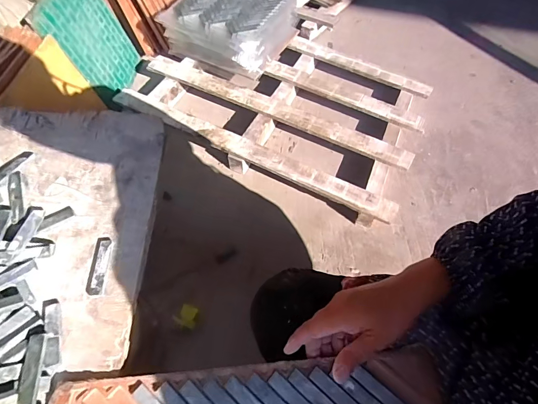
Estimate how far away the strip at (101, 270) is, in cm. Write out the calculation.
Edge pixels: (107, 236), (93, 296)
Physical span ≈ 6.6 cm
Span in the image = √((107 − 93)² + (296 − 236)²) = 62 px
Focal length ≈ 360 px
Distance = focal length × physical span ÷ span in the image = 360 × 6.6 ÷ 62 = 38.3 cm
